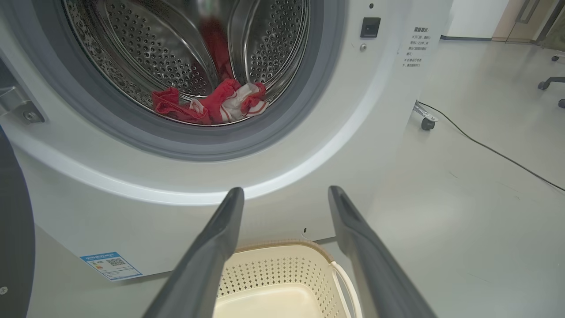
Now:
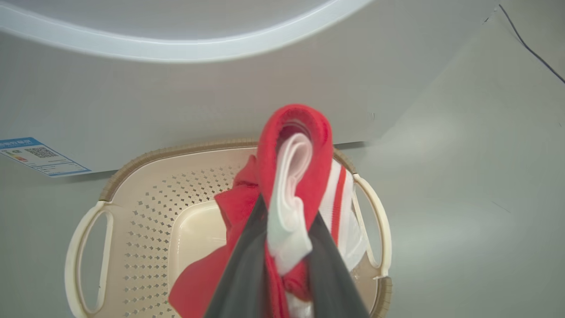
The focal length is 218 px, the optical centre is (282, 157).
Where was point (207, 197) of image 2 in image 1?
[227, 293]
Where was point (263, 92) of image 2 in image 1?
[266, 211]
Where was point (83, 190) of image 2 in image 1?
[129, 292]
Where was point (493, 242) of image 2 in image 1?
out of view
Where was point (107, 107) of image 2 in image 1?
[171, 228]
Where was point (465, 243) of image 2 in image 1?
out of view
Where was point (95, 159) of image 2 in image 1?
[149, 265]
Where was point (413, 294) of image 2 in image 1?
out of view
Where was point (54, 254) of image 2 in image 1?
out of view
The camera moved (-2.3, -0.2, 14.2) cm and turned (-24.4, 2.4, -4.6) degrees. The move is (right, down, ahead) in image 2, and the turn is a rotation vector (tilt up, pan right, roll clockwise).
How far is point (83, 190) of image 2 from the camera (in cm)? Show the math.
Match in image 1: (129, 292)
Lens distortion: too large to triangulate
Depth ≈ 32.0 cm
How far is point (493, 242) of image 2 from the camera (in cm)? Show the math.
Match in image 1: out of view, so can't triangulate
Depth ≈ 36.9 cm
